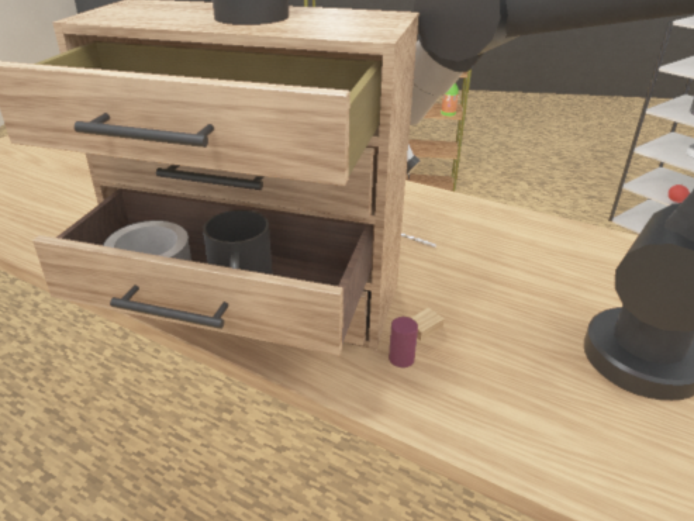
Input: I want to know how far the mug at pixel (x=235, y=231) is from the camera. Round it.
Output: 71cm
Input: How far from the camera would you say the block at pixel (x=428, y=323) is? Round it.
Output: 80cm
Input: Tell which is farther away: the spot at pixel (x=397, y=245) or the spot at pixel (x=687, y=379).
Output: the spot at pixel (x=397, y=245)
Input: From the camera, how far is the cylinder at pixel (x=403, y=341)? Round it.
Output: 72cm
Input: Tell me the distance between the cylinder at pixel (x=403, y=341) and the block at pixel (x=428, y=323). Round it.
Output: 9cm
Input: Is the spot at pixel (x=47, y=330) nearer the camera than the spot at pixel (x=469, y=501) is? (yes/no)
Output: no
